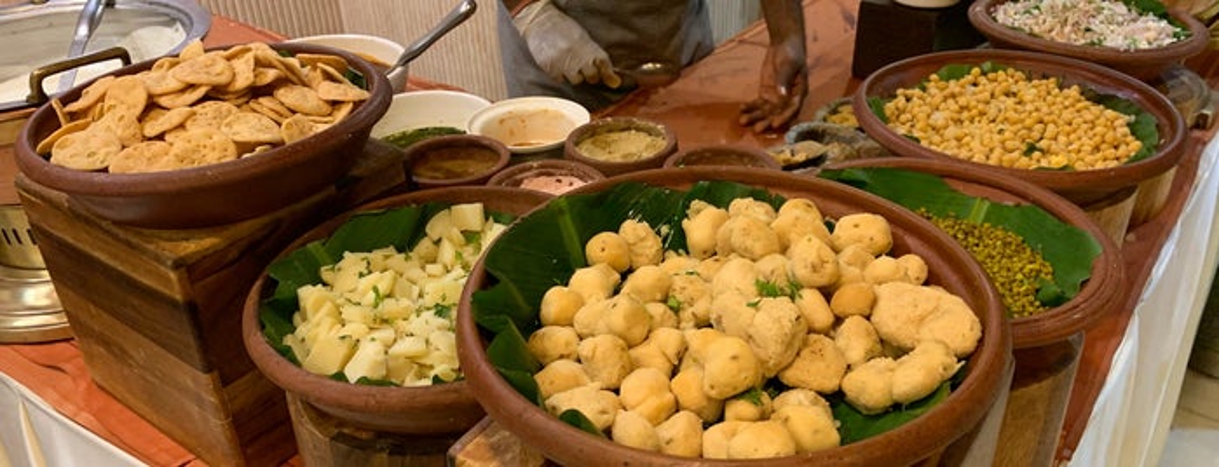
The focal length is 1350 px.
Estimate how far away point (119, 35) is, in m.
1.909
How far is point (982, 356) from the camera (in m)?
1.139
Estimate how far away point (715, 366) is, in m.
1.123
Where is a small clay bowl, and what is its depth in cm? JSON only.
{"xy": [377, 399], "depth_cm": 123.9}
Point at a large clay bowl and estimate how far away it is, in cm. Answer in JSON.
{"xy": [211, 180], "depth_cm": 131.0}
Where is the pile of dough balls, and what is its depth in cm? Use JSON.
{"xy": [745, 331], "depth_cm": 115.6}
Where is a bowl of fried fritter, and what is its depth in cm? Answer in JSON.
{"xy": [204, 133], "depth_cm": 138.1}
